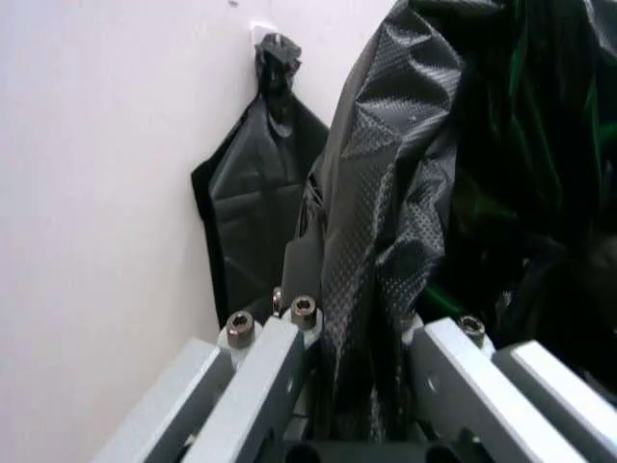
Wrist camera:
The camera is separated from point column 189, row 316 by 43 centimetres.
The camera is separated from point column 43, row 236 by 34 centimetres.
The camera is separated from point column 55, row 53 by 35 centimetres.
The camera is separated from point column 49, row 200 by 34 centimetres.
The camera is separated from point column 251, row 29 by 51 centimetres.
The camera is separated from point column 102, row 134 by 38 centimetres.
